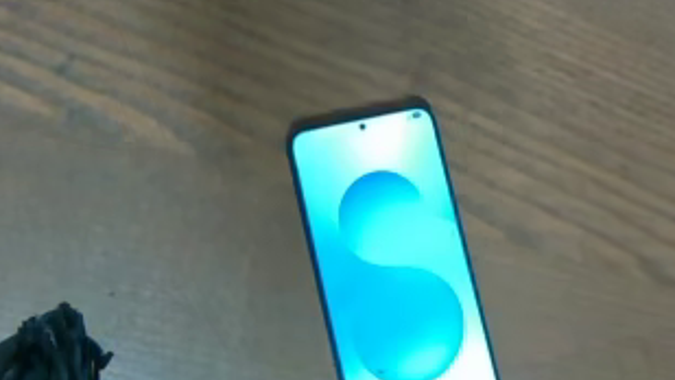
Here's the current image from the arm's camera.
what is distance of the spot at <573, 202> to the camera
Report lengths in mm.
The spot at <573, 202> sits about 374 millimeters away.
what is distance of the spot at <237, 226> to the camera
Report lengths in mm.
The spot at <237, 226> sits about 336 millimeters away.
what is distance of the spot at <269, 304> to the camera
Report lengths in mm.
The spot at <269, 304> sits about 337 millimeters away.
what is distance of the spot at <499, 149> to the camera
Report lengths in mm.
The spot at <499, 149> sits about 367 millimeters away.
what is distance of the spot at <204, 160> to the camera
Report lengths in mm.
The spot at <204, 160> sits about 336 millimeters away.
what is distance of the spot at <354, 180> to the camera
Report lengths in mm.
The spot at <354, 180> sits about 341 millimeters away.
